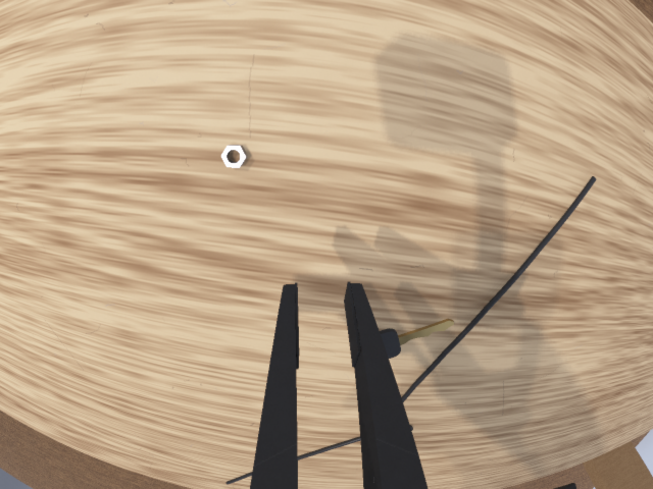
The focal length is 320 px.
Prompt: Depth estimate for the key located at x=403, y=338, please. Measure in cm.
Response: 17.5

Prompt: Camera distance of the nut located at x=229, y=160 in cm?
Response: 13.3

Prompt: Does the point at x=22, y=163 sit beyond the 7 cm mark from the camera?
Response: yes

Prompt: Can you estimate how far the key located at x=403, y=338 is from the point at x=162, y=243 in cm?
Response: 14.1

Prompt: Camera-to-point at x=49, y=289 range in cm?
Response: 15.6

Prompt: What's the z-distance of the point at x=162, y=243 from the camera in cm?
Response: 14.9

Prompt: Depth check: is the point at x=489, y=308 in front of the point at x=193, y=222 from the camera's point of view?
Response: no

